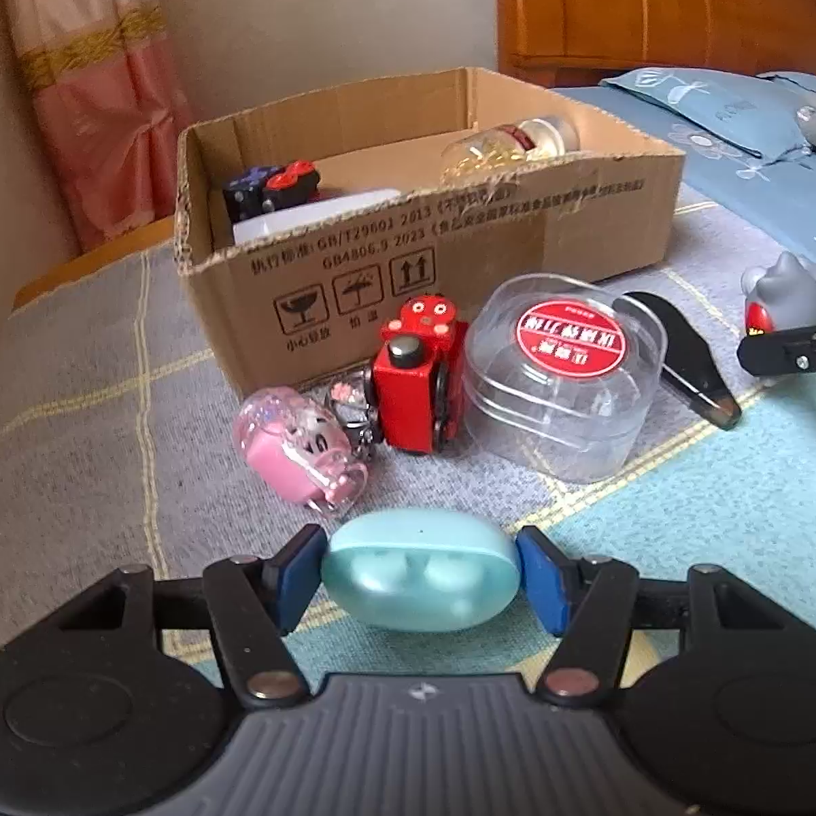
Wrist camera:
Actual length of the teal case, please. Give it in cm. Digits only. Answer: 5.4
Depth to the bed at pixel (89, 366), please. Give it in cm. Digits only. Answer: 24.4
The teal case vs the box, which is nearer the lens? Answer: teal case
